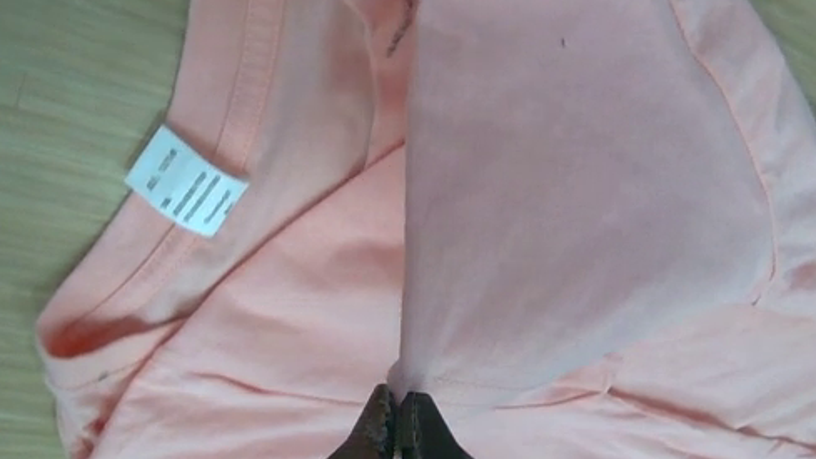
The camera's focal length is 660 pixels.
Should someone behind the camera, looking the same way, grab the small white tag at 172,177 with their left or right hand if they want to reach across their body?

right

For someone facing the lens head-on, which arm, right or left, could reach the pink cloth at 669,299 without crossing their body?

left

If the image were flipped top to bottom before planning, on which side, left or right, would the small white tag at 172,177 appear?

left

